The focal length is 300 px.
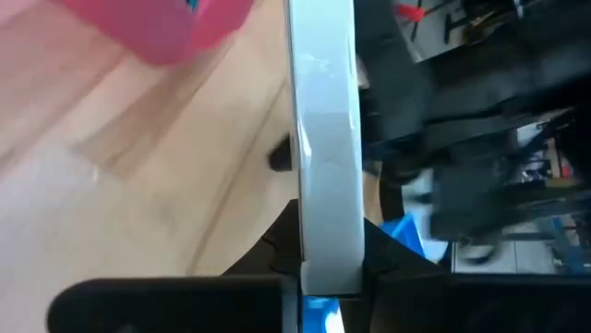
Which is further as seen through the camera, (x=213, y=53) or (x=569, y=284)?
(x=213, y=53)

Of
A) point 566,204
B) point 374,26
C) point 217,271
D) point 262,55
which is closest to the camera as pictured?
point 374,26

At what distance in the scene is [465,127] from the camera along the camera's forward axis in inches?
6.33

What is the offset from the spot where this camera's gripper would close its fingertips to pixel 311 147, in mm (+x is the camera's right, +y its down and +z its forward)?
(-7, -22, -42)

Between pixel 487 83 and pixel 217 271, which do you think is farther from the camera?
pixel 217 271

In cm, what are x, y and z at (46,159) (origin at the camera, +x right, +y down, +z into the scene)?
(-11.6, -0.2, 14.0)

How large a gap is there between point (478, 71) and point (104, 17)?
195 mm

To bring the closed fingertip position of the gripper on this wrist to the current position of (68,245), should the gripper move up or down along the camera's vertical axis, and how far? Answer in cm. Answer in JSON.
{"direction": "down", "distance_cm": 2.0}

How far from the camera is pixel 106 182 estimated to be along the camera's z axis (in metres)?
0.156

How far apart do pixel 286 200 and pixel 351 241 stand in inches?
7.08

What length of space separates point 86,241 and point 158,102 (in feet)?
0.286

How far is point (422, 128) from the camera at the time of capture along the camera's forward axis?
161 millimetres

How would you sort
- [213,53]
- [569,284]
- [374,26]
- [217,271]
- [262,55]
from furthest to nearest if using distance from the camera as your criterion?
1. [262,55]
2. [213,53]
3. [217,271]
4. [374,26]
5. [569,284]

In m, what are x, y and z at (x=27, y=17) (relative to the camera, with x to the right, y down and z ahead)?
(-0.130, -0.071, 0.146)

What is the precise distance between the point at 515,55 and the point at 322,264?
0.156m

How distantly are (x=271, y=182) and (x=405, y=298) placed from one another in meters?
0.193

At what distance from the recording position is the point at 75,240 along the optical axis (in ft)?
0.467

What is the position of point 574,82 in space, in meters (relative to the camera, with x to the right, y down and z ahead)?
(0.140, -0.040, 0.149)

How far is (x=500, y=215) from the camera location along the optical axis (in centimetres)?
15.7

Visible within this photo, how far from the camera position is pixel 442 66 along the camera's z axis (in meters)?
0.163

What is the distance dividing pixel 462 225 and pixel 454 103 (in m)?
0.066

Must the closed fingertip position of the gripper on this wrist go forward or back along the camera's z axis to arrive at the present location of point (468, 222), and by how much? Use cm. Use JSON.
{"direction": "forward", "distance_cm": 5.4}

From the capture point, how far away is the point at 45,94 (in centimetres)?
14.5

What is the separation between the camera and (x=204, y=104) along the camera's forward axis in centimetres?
20.8

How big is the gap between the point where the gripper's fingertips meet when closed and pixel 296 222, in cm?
2.7

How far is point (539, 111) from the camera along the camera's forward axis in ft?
0.508
